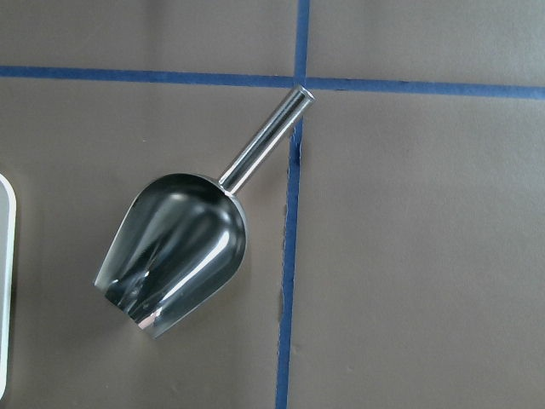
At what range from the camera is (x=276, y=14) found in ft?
1.11

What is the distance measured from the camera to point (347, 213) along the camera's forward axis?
339 mm

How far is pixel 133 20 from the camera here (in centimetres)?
34.5

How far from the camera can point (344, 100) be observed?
1.110ft

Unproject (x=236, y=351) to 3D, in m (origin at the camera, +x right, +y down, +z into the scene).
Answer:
(-0.032, 0.129, 0.343)

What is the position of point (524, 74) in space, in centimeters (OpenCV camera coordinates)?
(21.3, -10.9, 33.2)

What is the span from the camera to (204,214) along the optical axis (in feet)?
1.02

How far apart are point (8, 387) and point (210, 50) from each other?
350 millimetres

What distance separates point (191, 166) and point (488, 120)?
25.7 cm

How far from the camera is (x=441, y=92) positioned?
33.5 centimetres

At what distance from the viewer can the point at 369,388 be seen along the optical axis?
33.8cm

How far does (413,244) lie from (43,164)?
1.086ft

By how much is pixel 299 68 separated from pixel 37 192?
25.6 centimetres

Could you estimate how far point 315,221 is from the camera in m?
0.34

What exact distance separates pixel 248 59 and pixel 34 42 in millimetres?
192

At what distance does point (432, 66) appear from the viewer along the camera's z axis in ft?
1.10

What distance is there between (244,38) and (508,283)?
30.8 centimetres

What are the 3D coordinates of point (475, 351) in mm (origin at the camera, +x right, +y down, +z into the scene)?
(172, 126, 335)
